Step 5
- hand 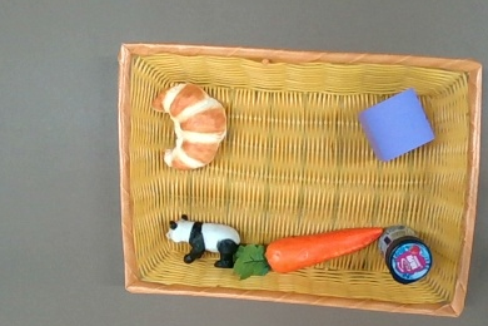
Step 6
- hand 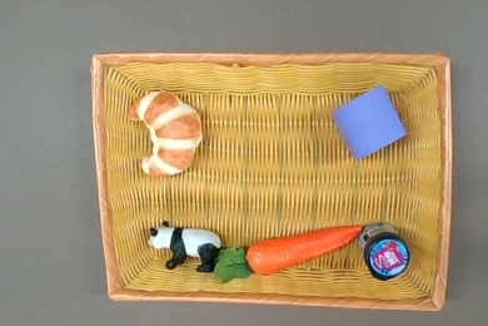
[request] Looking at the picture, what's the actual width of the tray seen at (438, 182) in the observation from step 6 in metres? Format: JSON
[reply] {"estimate_m": 0.28}
